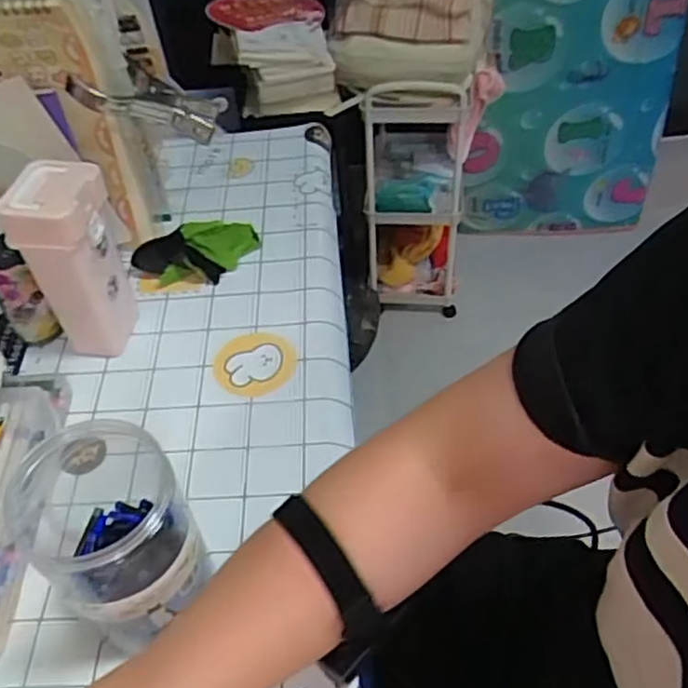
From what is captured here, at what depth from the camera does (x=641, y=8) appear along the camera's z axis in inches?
66.00

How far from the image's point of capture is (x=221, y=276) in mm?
751

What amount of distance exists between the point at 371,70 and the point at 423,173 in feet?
1.133

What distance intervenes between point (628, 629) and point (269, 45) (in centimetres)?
126.3

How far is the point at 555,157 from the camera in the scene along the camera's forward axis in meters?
1.884

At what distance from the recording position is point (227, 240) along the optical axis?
0.770 metres

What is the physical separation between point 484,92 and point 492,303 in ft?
1.924

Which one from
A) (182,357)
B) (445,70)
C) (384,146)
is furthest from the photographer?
(384,146)

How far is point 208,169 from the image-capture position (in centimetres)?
91.6

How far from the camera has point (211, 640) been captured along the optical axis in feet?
1.169

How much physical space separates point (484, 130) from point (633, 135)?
43.4 centimetres

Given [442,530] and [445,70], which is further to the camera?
[445,70]

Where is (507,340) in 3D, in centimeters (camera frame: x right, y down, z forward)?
(47.2, -0.9, 202.4)

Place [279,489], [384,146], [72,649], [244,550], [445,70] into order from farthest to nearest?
[384,146] → [445,70] → [279,489] → [72,649] → [244,550]

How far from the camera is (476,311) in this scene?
6.329ft

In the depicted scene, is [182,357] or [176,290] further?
[176,290]

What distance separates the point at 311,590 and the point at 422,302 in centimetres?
145.3

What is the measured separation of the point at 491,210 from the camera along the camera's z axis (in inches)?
78.38

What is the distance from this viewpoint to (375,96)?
1.414m

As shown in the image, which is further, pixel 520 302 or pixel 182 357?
pixel 520 302

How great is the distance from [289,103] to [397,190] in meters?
0.344

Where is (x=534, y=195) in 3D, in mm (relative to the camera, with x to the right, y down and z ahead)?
(529, -412, 1973)

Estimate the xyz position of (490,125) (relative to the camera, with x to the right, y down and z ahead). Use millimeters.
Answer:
(359, -537, 1754)
